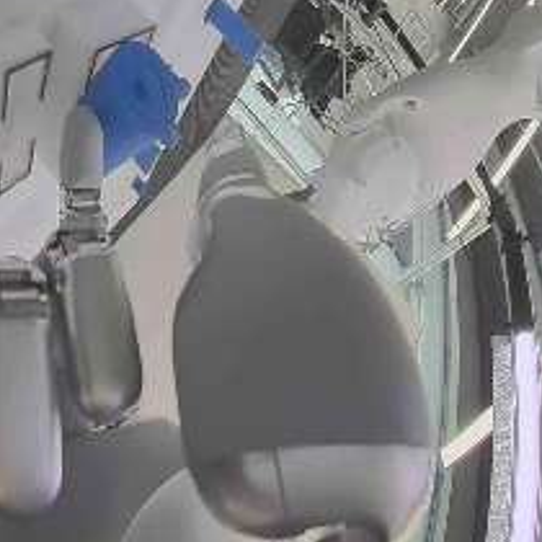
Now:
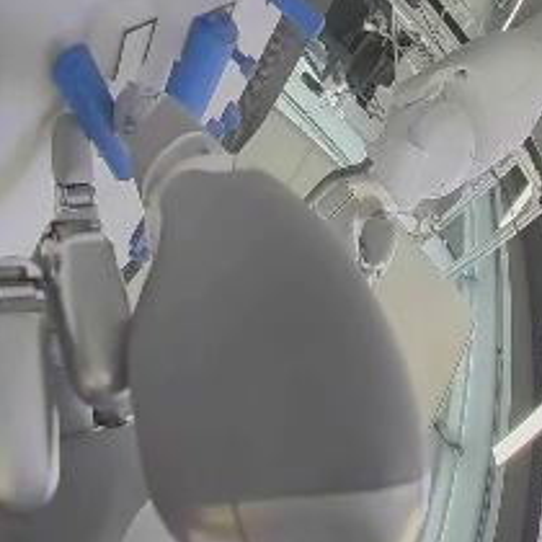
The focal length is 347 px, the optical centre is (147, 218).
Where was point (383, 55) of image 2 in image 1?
[338, 68]
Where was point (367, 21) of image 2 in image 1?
[323, 35]
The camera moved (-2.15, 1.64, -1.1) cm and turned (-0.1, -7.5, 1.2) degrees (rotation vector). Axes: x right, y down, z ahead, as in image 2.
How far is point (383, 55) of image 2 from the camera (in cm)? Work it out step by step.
Same point in image 1: (338, 68)
Lens distortion: too large to triangulate
Estimated depth ≈ 135.9 cm
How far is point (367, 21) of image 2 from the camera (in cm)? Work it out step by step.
Same point in image 1: (323, 35)
Lens distortion: too large to triangulate
Estimated depth ≈ 133.7 cm
